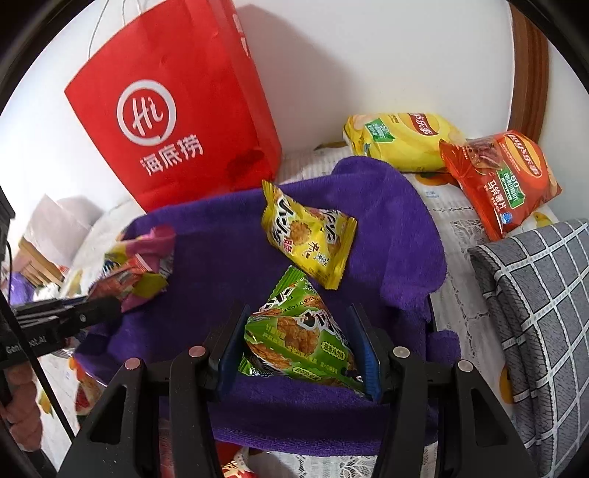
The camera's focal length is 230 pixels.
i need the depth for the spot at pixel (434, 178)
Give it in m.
0.233 m
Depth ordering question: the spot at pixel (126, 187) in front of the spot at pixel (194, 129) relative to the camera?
no
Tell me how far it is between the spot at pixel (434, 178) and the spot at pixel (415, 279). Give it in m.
0.181 m
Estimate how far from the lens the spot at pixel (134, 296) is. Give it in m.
0.171 m
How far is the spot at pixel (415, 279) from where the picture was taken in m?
0.121 m
